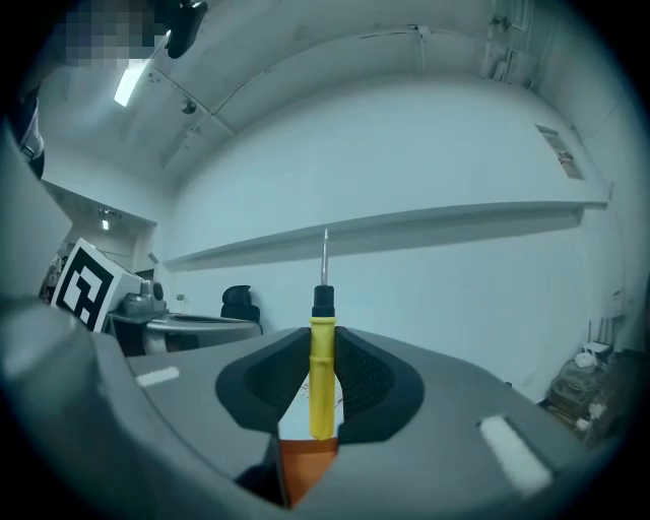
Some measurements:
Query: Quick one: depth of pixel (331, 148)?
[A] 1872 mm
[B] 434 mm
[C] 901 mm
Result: C
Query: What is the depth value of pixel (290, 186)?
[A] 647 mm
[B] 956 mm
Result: B
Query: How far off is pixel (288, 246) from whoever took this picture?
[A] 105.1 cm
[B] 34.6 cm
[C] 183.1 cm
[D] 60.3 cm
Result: A
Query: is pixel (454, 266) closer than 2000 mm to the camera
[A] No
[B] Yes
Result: B
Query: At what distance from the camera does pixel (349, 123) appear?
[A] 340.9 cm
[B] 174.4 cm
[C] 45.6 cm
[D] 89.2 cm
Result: D
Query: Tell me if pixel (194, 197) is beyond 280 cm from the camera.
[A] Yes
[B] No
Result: B
